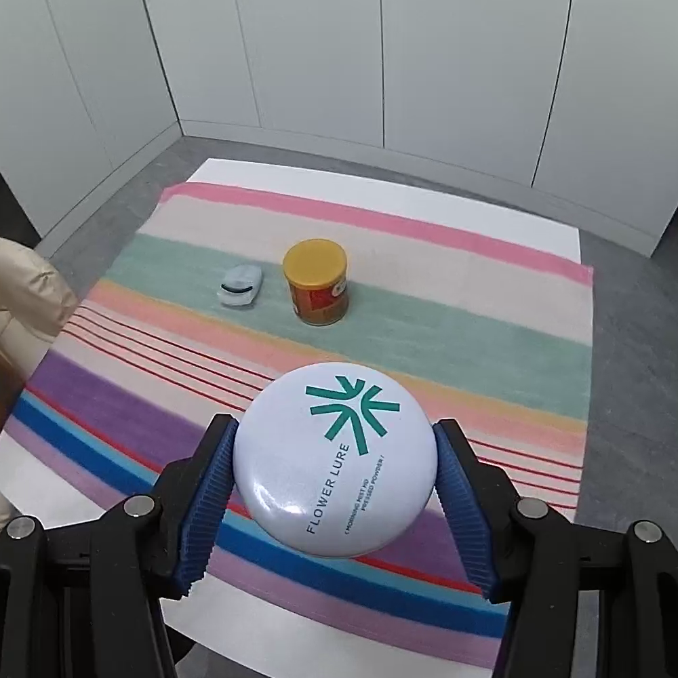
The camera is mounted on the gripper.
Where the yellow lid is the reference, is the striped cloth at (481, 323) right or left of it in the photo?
Right
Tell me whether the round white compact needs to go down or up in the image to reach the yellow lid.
Up
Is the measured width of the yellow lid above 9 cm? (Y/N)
N
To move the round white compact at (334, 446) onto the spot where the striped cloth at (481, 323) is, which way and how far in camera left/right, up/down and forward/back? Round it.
15 cm to the right, then 3 cm up, then 28 cm forward
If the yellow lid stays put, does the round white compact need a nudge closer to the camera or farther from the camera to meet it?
Farther
